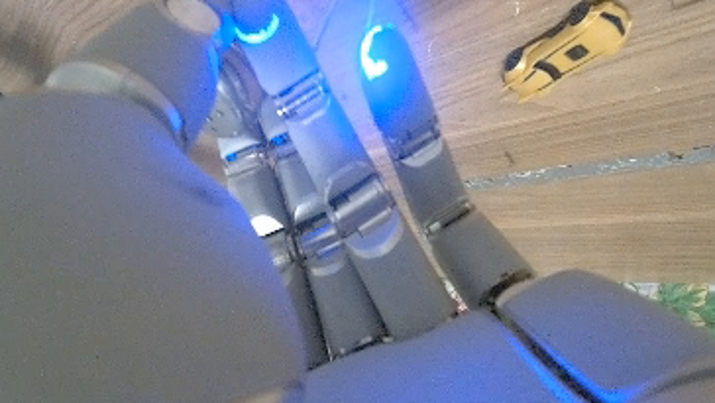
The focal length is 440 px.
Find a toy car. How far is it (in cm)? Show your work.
Pixel: (564, 46)
Endpoints: (554, 27), (579, 70)
Size in the image = sqrt((579 - 554)^2 + (70 - 27)^2) = 50 px
Physical size ≈ 2.7 cm
Distance from the camera = focal length * physical size / size in the image = 440 * 2.7 / 50 = 23.8 cm
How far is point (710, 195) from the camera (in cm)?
35.1
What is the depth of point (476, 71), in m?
0.294
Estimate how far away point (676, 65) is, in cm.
25.1
